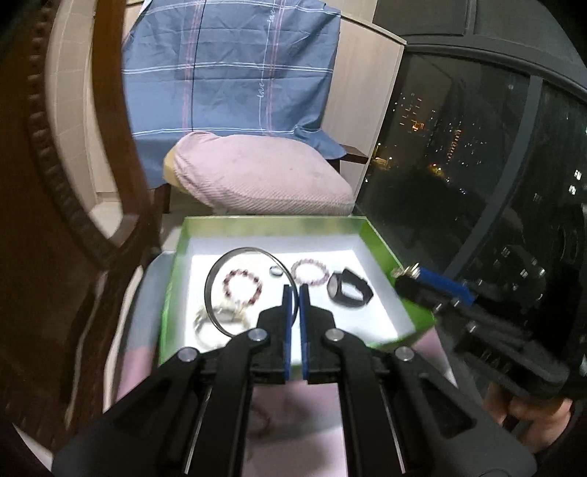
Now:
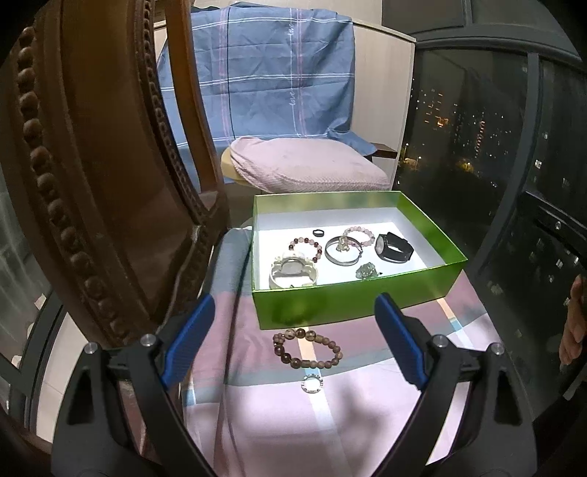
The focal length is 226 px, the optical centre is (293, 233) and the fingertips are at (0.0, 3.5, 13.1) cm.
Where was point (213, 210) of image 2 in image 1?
[129, 242]
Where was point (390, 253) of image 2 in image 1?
[344, 297]
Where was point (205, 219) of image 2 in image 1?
[115, 259]
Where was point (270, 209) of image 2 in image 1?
[205, 232]
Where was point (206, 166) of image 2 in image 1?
[126, 181]
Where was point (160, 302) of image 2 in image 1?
[62, 383]
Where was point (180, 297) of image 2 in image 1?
[85, 370]
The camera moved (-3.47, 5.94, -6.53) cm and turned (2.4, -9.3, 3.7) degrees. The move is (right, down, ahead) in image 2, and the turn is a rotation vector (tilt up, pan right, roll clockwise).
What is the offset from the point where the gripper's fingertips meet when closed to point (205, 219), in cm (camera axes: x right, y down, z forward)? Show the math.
Same point in image 1: (115, 259)
Lens distortion: too large to triangulate
Estimated depth ≈ 25.5 cm
Right of the camera ≈ -10.6 cm
Down from the camera ≈ -1.7 cm
From the fingertips = (right, down, depth) − fingertips = (-10.6, -1.7, 25.5) − (0.0, 3.5, 13.1) = (-10.6, -5.2, 12.4) cm
Is that point where the fingertips would close? no
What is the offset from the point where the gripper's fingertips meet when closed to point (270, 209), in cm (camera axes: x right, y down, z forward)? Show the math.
Same point in image 1: (205, 232)
Lens distortion: small
Without the rotation = (205, 232) rotated by (-2.4, 9.3, -3.7) degrees = (245, 246)
Disparity in y = 246 − 209 = 37 px
Pixels from centre = 246 − 233 = 13 px
Depth = (focal length × move down − pixels from centre × move ahead) / disparity = (226 × 5.94 − 13 × (-6.53)) / 37 = (1342.44 − (-84.89)) / 37 = 1427.33 / 37 = 38.6 cm
Right of the camera ≈ -4.0 cm
Down from the camera ≈ -4.2 cm
From the fingertips = (right, down, depth) − fingertips = (-4.0, -4.2, 38.6) − (0.0, 3.5, 13.1) = (-4.0, -7.7, 25.5) cm
Is that point where the fingertips would close? no
